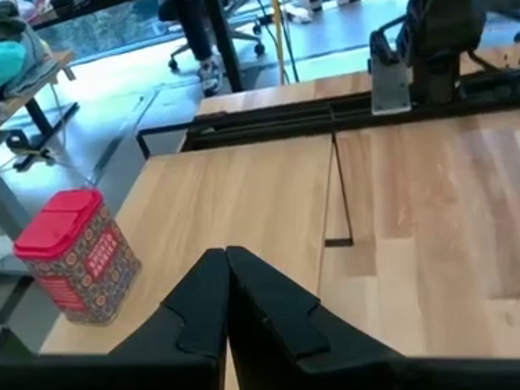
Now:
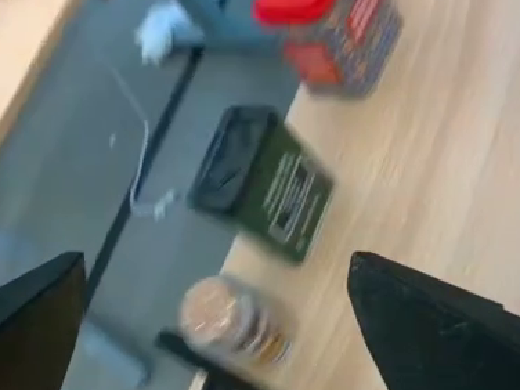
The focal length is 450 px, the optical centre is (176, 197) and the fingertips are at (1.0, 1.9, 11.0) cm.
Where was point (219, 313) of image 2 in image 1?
out of view
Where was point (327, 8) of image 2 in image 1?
[65, 251]
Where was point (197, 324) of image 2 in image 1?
out of view
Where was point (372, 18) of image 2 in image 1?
[110, 261]
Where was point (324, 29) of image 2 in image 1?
[64, 266]
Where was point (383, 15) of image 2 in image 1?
[121, 260]
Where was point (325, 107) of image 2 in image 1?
[79, 328]
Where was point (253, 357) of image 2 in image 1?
out of view
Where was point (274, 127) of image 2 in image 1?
[6, 340]
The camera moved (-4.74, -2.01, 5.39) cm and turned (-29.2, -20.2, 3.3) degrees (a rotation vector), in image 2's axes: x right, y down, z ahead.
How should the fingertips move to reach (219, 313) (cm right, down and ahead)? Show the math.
Match in image 1: out of view, so can't triangulate
Depth by eye ≈ 23.2 cm
Right of the camera = (x - centre x) * depth / focal length = (219 - 176) * 23.2 / 450 = 2.2 cm
Down from the camera = (y - centre y) * depth / focal length = (313 - 197) * 23.2 / 450 = 6.0 cm
From the fingertips = (right, down, depth) - fingertips = (2.2, 6.0, 23.2) - (1.0, 1.9, 11.0) = (1.2, 4.1, 12.2) cm
Would closing now pinch that exact spot? no
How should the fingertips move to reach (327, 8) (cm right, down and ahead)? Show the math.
Match in image 1: (65, 251)
Lens distortion: small
With the camera's turn undone = (65, 251) rotated by (29.2, 20.2, -3.3) degrees = (224, 13)
Shift in x = 224 - 327 = -103 px
Pixels from centre = 224 - 176 = 48 px
Depth = (focal length * move right - pixels from centre * move ahead) / shift = (450 * (-4.74) - 48 * 5.39) / (-103) = (-2133 - 258.72) / (-103) = -2391.72 / (-103) = 23.2 cm
Right of the camera = (x - centre x) * depth / focal length = (327 - 176) * 23.2 / 450 = 7.8 cm
Down from the camera = (y - centre y) * depth / focal length = (8 - 197) * 23.2 / 450 = -9.7 cm
From the fingertips = (right, down, depth) - fingertips = (7.8, -9.7, 23.2) - (1.0, 1.9, 11.0) = (6.8, -11.6, 12.2) cm
Would closing now pinch that exact spot? no
